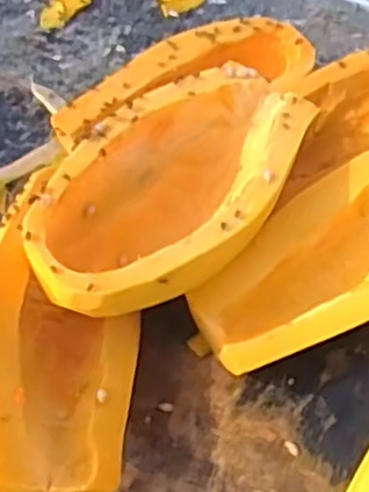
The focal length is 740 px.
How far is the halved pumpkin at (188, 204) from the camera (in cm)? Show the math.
Endpoints: (52, 303), (272, 85)
Real size ≈ 24.2 cm
Apparent size = √((272 - 52)² + (303 - 85)²) = 310 px
Depth = focal length × real size / apparent size = 740 × 24.2 / 310 = 57.8 cm
